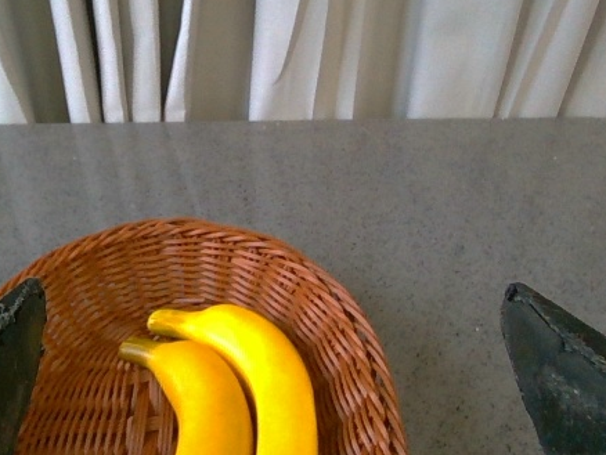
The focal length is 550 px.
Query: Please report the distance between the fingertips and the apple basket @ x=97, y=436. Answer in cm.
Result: 25.5 cm
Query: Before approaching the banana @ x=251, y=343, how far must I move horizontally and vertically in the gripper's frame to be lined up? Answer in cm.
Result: 0.5 cm right; 17.3 cm down
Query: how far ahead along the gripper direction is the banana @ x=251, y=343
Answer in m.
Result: 0.149 m
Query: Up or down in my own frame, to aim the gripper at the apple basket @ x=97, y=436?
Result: down
